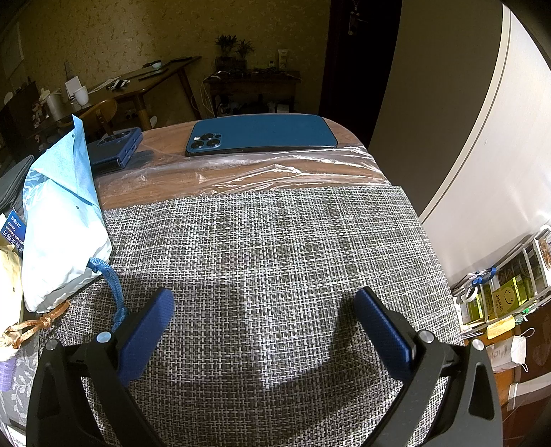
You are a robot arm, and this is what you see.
| nearest to cam (the surface at x=235, y=96|the blue phone at pixel x=262, y=135) | the blue phone at pixel x=262, y=135 |
| closer one (the grey woven placemat at pixel x=276, y=248, the folded phone at pixel x=116, y=148) | the grey woven placemat |
| shallower of the surface at x=180, y=362 and the surface at x=98, y=105 | the surface at x=180, y=362 |
